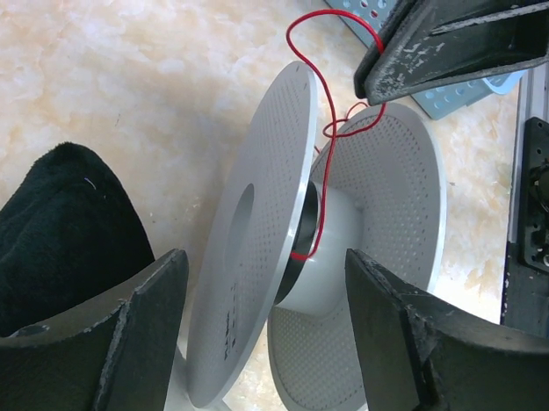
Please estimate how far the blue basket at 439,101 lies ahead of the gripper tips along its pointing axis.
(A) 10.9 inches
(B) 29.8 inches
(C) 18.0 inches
(A) 10.9 inches
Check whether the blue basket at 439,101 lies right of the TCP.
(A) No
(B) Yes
(B) Yes
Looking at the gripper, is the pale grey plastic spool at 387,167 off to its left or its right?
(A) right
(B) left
(A) right
